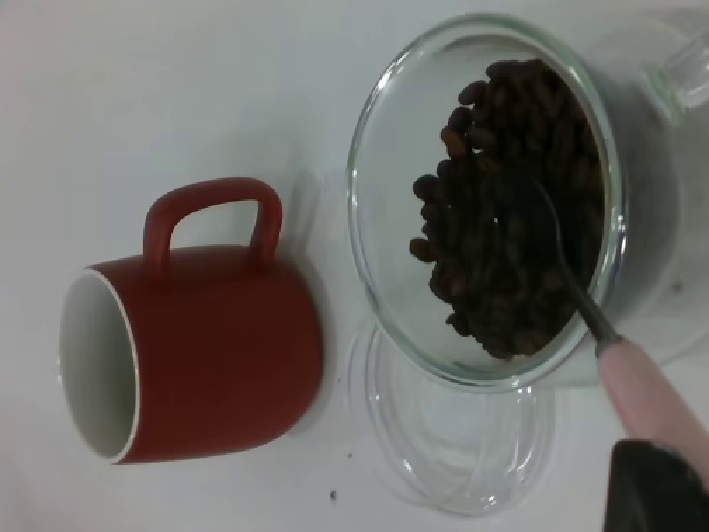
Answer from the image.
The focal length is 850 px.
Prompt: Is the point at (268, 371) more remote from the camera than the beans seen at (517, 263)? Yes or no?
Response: yes

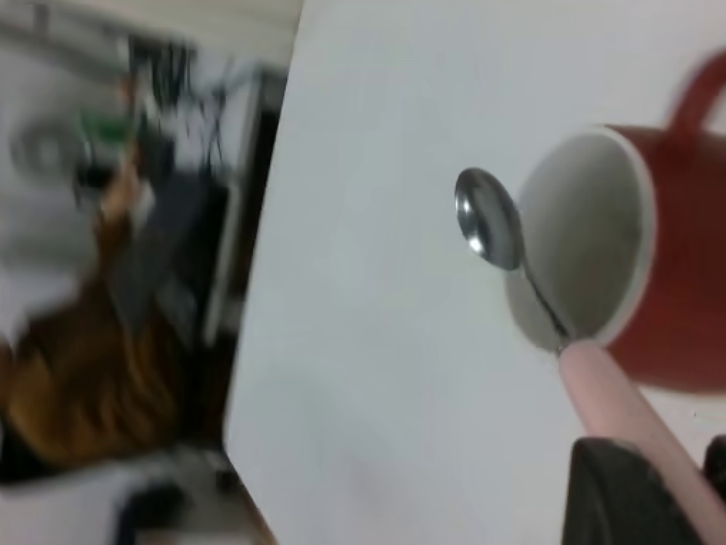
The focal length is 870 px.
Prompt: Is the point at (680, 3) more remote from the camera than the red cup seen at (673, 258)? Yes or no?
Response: yes

